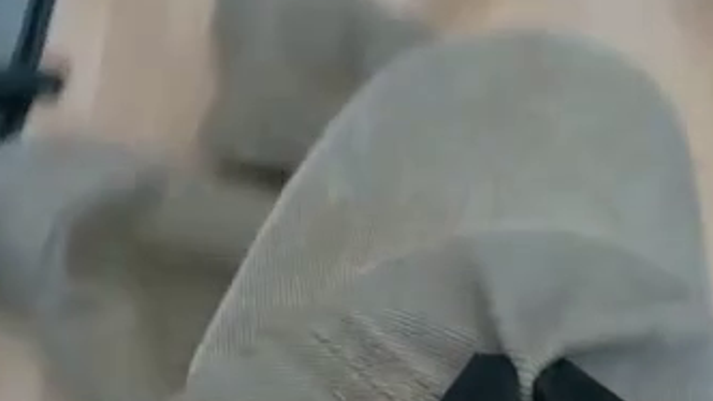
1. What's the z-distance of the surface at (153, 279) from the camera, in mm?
437
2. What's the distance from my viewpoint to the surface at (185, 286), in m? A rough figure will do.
0.44
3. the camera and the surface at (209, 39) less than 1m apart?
yes
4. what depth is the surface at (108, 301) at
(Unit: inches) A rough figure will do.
16
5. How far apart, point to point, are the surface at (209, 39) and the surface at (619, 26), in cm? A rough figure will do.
34
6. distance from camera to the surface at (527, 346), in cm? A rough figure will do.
11
